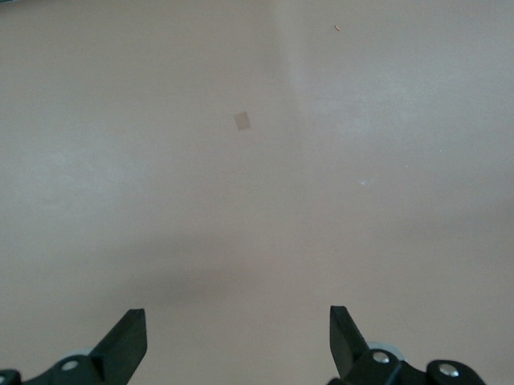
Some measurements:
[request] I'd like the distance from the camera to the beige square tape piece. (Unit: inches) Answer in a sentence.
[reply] The distance between the lens and the beige square tape piece is 21.9 inches.
